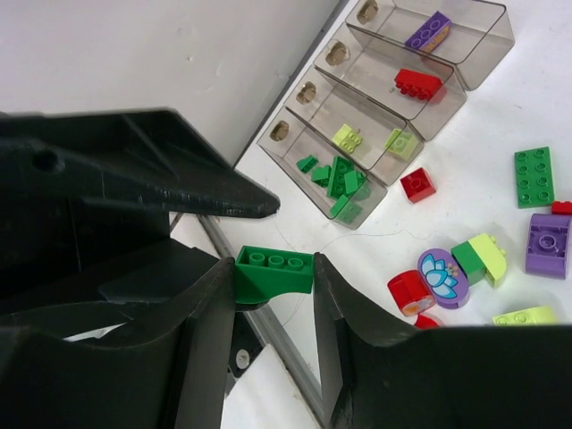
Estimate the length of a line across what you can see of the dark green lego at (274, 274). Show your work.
Actual size ~ 2.0 cm
Edge pixels: (274, 249), (274, 297)
Size in the image = 297 - 249 = 48 px
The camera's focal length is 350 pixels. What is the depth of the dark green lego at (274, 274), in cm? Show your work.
Depth = focal length * actual size / size in the image = 350 * 2.0 / 48 = 14.6 cm
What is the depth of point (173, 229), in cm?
83.4
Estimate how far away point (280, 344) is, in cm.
53.5
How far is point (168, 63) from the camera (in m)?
0.637
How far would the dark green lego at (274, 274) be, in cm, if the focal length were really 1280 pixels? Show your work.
Depth = focal length * actual size / size in the image = 1280 * 2.0 / 48 = 53.3 cm
